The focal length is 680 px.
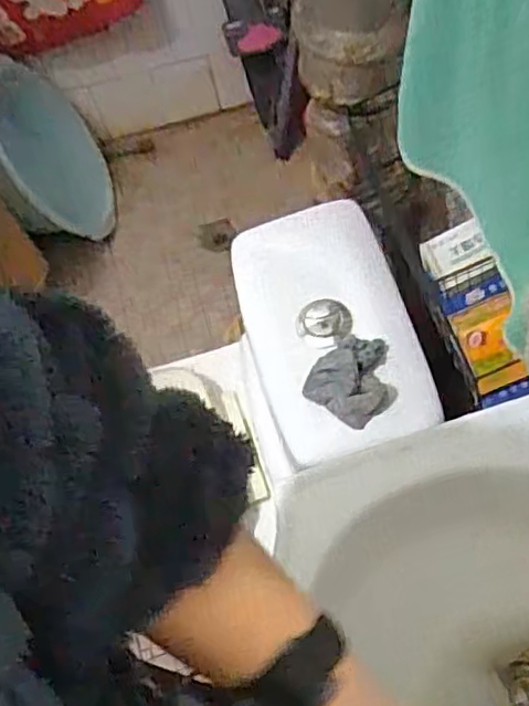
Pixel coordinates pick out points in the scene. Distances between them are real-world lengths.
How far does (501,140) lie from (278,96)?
1.458m

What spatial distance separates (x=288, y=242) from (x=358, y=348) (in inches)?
8.89

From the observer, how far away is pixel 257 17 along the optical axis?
5.755ft

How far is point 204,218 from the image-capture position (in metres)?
1.907

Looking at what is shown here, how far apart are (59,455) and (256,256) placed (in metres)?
0.733

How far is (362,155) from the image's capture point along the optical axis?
953 millimetres

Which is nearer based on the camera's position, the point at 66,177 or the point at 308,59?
the point at 308,59

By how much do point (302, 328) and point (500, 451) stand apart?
350mm

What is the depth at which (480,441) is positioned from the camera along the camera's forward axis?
0.611m

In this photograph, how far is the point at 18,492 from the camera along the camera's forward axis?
0.248 meters

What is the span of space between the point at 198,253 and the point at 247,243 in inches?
36.38

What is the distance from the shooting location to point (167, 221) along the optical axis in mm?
1920

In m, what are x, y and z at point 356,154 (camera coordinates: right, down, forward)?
(0.128, -0.245, 0.955)

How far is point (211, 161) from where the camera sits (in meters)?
2.035

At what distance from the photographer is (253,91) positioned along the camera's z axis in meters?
1.890

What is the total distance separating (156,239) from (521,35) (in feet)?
5.090

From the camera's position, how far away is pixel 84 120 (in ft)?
6.613

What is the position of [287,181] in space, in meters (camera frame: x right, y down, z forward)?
(0.078, -0.411, 1.894)

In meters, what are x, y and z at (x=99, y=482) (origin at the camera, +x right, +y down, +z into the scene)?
(-0.062, 0.053, 0.274)
